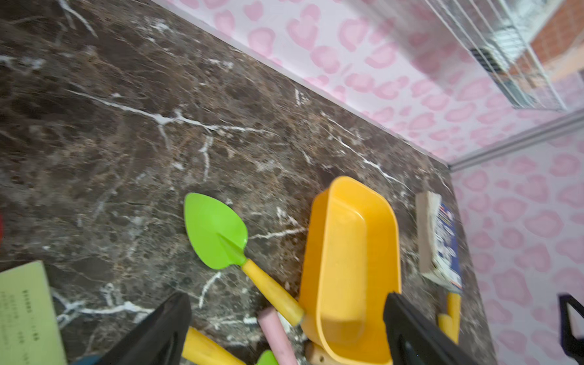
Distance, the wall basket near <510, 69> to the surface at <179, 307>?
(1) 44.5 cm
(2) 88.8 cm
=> (1)
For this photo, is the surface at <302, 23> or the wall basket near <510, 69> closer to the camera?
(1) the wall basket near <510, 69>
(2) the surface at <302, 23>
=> (1)
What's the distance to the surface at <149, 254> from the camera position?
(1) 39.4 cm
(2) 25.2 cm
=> (2)
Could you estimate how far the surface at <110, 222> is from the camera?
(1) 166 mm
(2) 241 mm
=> (2)
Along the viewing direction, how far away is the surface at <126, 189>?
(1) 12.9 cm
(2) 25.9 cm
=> (2)
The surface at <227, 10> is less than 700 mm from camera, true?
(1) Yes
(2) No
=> (1)
